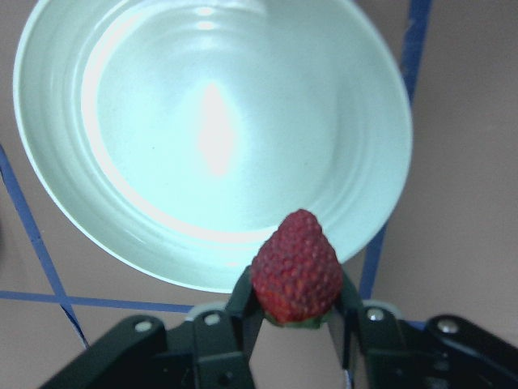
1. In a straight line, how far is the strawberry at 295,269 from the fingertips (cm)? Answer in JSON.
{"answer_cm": 2.9}
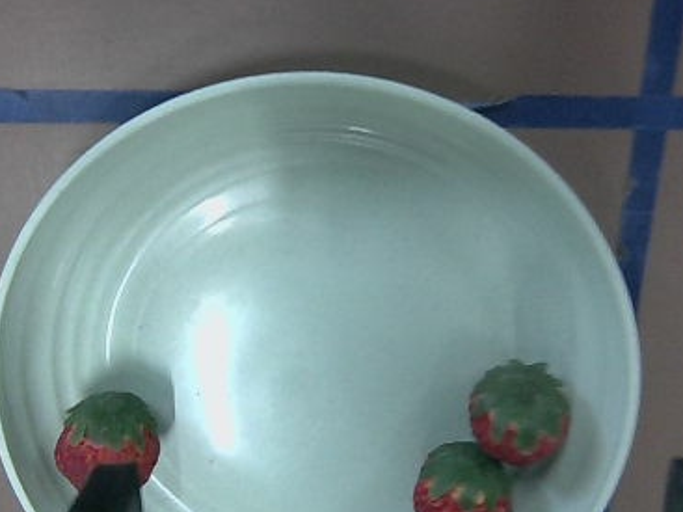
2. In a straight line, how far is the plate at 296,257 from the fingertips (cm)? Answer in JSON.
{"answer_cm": 11.6}
